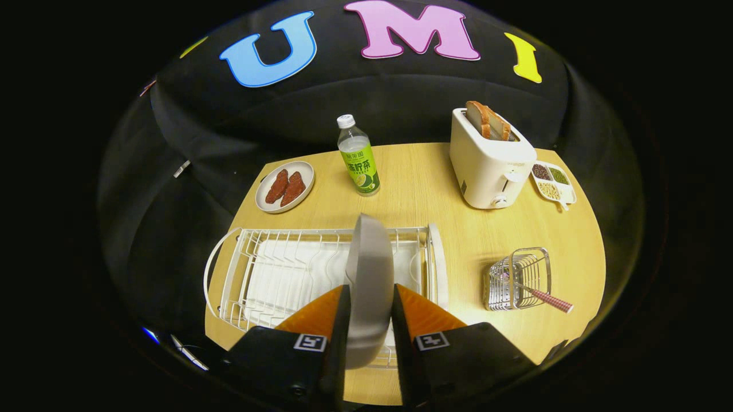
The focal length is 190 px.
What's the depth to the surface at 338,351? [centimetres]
Measured from the camera, the surface at 338,351 is 6 centimetres away.

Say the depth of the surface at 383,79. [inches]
Relative to the camera, the surface at 383,79 sits at a depth of 15 inches.

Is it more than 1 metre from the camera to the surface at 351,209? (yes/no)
No

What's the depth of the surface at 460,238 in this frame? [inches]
The camera is separated from the surface at 460,238 by 13 inches.

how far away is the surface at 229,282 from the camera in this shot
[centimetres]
From the lens, the surface at 229,282 is about 28 centimetres away.

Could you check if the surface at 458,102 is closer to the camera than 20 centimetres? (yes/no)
No

